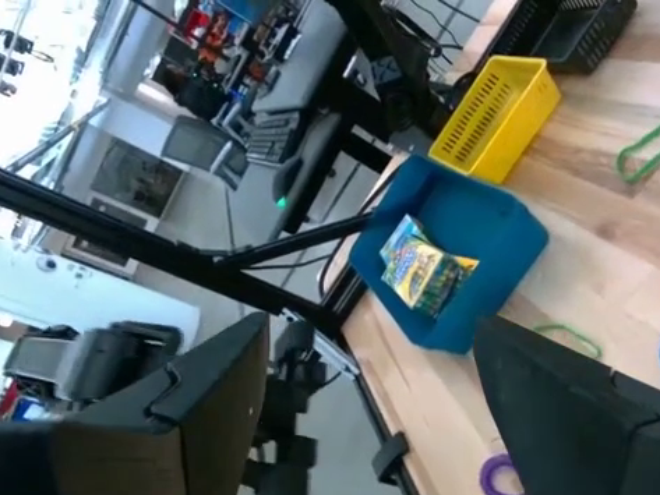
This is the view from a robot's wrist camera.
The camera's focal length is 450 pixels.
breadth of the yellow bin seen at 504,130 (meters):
0.168
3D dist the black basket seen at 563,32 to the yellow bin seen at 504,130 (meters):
0.178
